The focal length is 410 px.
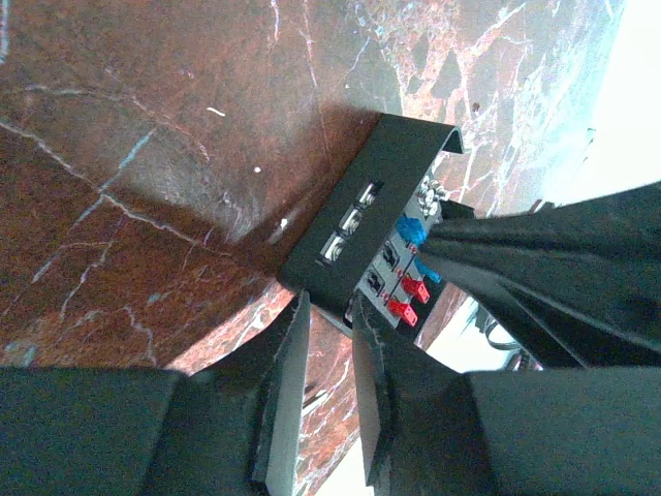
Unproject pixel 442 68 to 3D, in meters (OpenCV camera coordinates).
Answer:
(0.054, -0.088, 0.195)

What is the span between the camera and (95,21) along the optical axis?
0.267 ft

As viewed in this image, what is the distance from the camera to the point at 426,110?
19.7cm

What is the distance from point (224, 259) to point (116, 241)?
0.04 meters

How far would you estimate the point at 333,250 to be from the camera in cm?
14.8

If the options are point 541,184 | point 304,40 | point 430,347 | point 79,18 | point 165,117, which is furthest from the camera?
point 541,184

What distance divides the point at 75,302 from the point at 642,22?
66.1 cm

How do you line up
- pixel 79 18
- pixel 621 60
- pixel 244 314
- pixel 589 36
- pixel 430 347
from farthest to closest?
pixel 621 60 → pixel 589 36 → pixel 430 347 → pixel 244 314 → pixel 79 18

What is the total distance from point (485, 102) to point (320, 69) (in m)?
0.16

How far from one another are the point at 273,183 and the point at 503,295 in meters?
0.08

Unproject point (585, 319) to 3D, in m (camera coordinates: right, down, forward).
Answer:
(0.060, 0.017, 0.094)

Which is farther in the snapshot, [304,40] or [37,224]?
[304,40]

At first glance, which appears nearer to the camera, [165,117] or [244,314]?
[165,117]

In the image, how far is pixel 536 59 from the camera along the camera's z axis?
29.6 cm

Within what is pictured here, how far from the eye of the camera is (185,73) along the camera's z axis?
10.0 centimetres

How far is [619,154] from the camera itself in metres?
0.63

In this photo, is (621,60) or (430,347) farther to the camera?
(621,60)

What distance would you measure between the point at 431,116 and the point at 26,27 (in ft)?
0.56

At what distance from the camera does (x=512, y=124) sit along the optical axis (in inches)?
12.02

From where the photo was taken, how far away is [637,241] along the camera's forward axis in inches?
3.76

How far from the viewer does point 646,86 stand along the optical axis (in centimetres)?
53.8

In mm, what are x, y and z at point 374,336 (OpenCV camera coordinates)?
(11, 22, 102)

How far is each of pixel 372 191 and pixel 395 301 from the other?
0.183ft
